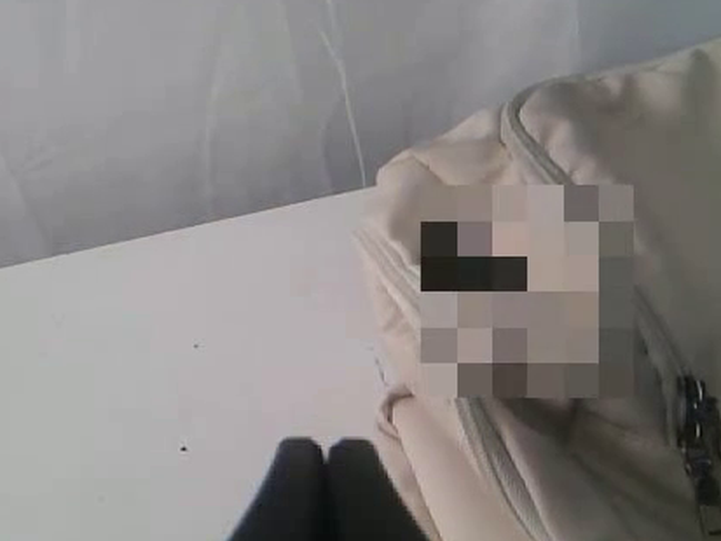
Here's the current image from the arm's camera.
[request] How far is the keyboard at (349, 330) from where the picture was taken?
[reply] I don't see the keyboard anywhere in the frame.
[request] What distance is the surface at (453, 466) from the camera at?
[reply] 44.8 centimetres.
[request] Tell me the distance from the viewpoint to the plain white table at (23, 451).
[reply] 53.8 centimetres.
